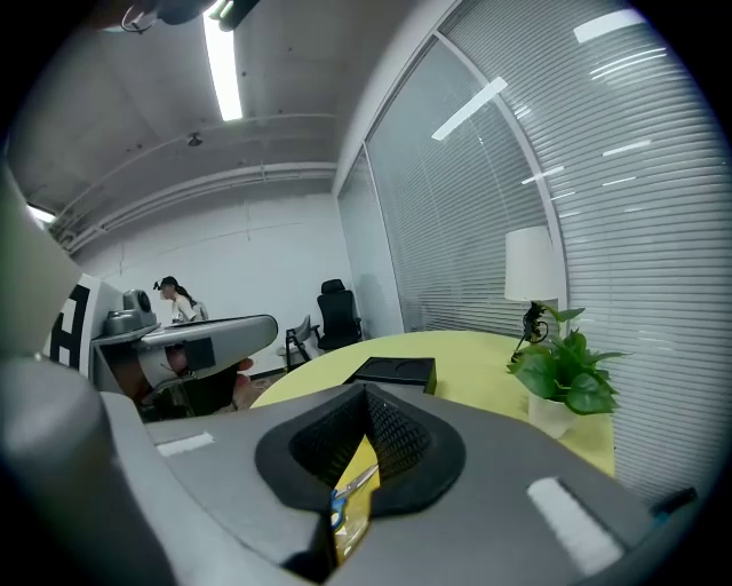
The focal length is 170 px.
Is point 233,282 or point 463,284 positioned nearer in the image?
point 463,284

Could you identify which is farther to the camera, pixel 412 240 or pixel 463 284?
pixel 412 240

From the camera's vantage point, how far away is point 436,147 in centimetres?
72.6

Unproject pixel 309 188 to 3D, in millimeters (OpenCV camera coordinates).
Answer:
(-906, -1703, 2394)

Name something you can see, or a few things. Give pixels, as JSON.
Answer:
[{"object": "scissors", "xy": [344, 500]}]

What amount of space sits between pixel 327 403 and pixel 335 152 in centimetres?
287.4

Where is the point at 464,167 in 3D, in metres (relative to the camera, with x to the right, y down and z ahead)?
(0.459, -0.603, 0.635)

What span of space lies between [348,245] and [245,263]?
1.492m

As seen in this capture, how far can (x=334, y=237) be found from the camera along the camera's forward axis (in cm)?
247.5

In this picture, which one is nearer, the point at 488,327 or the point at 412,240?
the point at 488,327

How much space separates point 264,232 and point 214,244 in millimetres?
787

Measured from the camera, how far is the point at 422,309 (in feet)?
3.849

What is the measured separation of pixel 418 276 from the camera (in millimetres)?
1152

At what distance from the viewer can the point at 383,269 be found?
155.2 cm

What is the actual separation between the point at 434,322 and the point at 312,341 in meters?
1.896

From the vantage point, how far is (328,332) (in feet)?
7.784

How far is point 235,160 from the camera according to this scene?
1.809m

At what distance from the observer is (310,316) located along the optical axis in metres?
2.416
